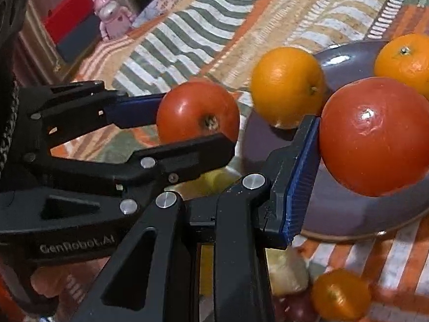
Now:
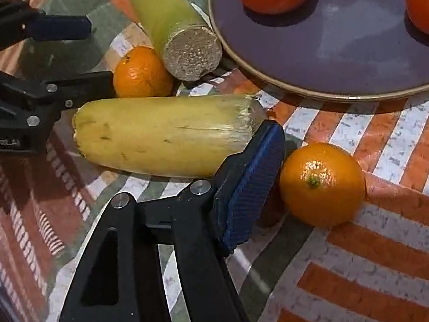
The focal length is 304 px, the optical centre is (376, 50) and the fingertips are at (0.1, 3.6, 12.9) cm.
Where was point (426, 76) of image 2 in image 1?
[407, 211]
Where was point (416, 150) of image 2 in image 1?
[408, 264]
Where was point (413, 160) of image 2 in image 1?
[406, 271]
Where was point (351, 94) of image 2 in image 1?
[354, 234]
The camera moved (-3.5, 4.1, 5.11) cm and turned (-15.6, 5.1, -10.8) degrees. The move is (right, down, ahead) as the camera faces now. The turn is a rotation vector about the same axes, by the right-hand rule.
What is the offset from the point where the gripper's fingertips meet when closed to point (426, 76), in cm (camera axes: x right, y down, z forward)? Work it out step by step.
Same point in image 1: (407, 211)
Lens distortion: large, but it has little effect on this depth
Without the rotation = (407, 211) rotated by (15.6, -5.1, 10.8) degrees = (358, 117)
Disparity in x = 358 - 426 = -68 px
Pixels from centre = 358 - 376 = -18 px
Depth = (focal length × move right - pixels from centre × move ahead) / disparity = (304 × (-3.5) - (-18) × 5.11) / (-68) = (-1064 - (-91.98)) / (-68) = -972.02 / (-68) = 14.3 cm
Right of the camera = (x - centre x) × depth / focal length = (426 - 376) × 14.3 / 304 = 2.4 cm
Down from the camera = (y - centre y) × depth / focal length = (76 - 50) × 14.3 / 304 = 1.2 cm
Offset = (right, down, depth) - fingertips = (2.4, 1.2, 14.3) - (0.1, 3.6, 12.9) = (2.3, -2.4, 1.4) cm
Between the fingers? no
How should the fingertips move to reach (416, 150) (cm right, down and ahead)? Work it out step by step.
Same point in image 1: (408, 264)
Lens distortion: large, but it has little effect on this depth
Without the rotation = (408, 264) rotated by (15.6, -5.1, 10.8) degrees = (350, 158)
Disparity in x = 350 - 416 = -66 px
Pixels from centre = 350 - 376 = -26 px
Depth = (focal length × move right - pixels from centre × move ahead) / disparity = (304 × (-3.5) - (-26) × 5.11) / (-66) = (-1064 - (-132.86)) / (-66) = -931.14 / (-66) = 14.1 cm
Right of the camera ≈ 1.9 cm
Down from the camera ≈ 4.8 cm
Offset = (right, down, depth) - fingertips = (1.9, 4.8, 14.1) - (0.1, 3.6, 12.9) = (1.8, 1.2, 1.2) cm
Between the fingers? maybe
